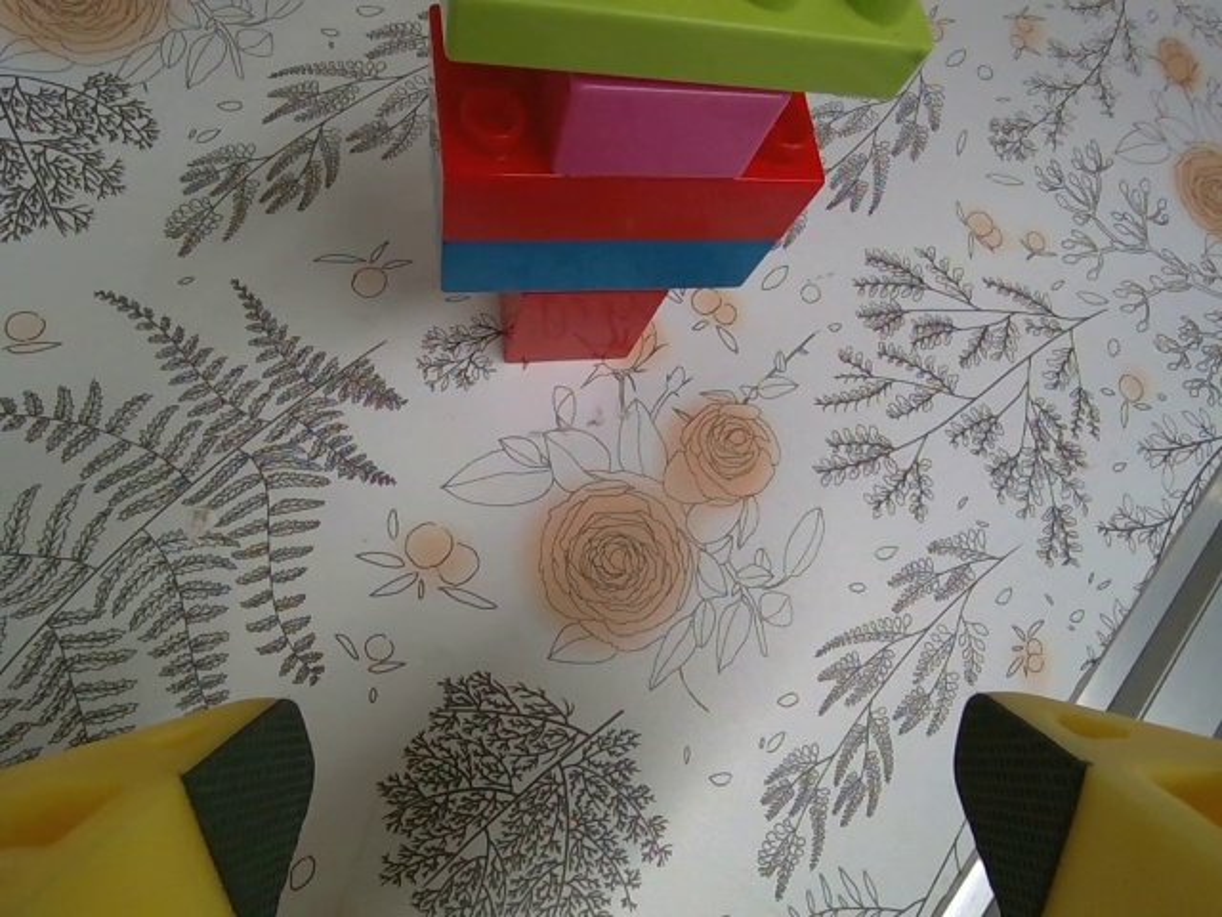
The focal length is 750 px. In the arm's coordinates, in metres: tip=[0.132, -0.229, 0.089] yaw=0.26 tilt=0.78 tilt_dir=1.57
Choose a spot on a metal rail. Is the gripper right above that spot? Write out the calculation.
Metal rail: at (1165, 652)
Going straight down, the gripper lands at: (545, 714)
Error right in the picture ~ 0.176 m
Error up in the picture ~ 0.013 m
Picture right, in the arm's axes = (cos(yaw), sin(yaw)) = (cos(0.26), sin(0.26)) = (0.966, 0.257)
Picture up, in the arm's axes = (-sin(yaw), cos(yaw)) = (-0.257, 0.966)
Move = error right * picture right + error up * picture up = 0.176 * (0.966, 0.257) + 0.013 * (-0.257, 0.966) = (0.167, 0.058) m
Goal = tip + move = (0.132, -0.229) + (0.167, 0.058) = (0.299, -0.171) m
Distance to move = sqrt(0.167**2 + 0.058**2) = 0.177 m
Lined up (within 0.02 m)? 0.177 >= 0.02, so no
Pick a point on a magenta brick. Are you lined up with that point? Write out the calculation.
Magenta brick: at (669, 130)
Going straight down, the gripper lands at: (545, 714)
Error right in the picture ~ 0.003 m
Error up in the picture ~ 0.082 m
Picture right, in the arm's axes = (cos(yaw), sin(yaw)) = (cos(0.26), sin(0.26)) = (0.966, 0.257)
Picture up, in the arm's axes = (-sin(yaw), cos(yaw)) = (-0.257, 0.966)
Move = error right * picture right + error up * picture up = 0.003 * (0.966, 0.257) + 0.082 * (-0.257, 0.966) = (-0.018, 0.080) m
Goal = tip + move = (0.132, -0.229) + (-0.018, 0.080) = (0.114, -0.149) m
Distance to move = sqrt((-0.018)**2 + 0.080**2) = 0.082 m
Lined up (within 0.02 m)? 0.082 >= 0.02, so no
